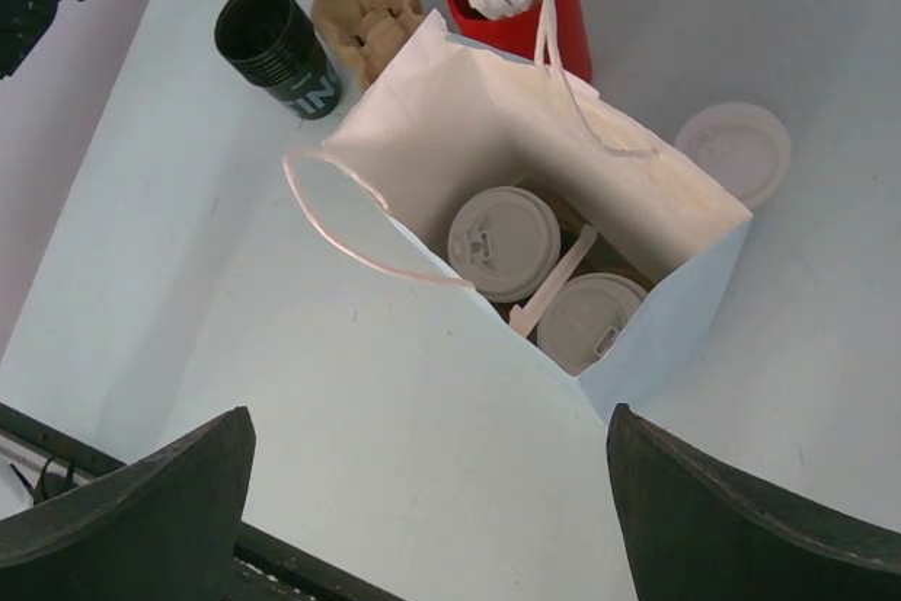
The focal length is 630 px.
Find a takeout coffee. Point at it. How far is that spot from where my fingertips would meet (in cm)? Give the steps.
Where the fingertips would meet: pixel (428, 421), depth ≈ 14.9 cm
Takeout coffee: pixel (502, 242), depth ≈ 49.1 cm
Ahead = object depth - fingertip depth = 49.1 - 14.9 = 34.2 cm
Right of the fingertips ≈ 5.5 cm
Down from the fingertips ≈ -10.1 cm
Straight-line distance = √(ahead² + right² + down²) = √(34.2² + 5.5² + (-10.1)²) = 36.1 cm
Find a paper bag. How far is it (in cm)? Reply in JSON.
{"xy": [454, 118], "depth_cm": 43.5}
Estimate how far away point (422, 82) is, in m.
0.40
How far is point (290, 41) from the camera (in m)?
0.60
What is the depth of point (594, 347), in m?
0.45
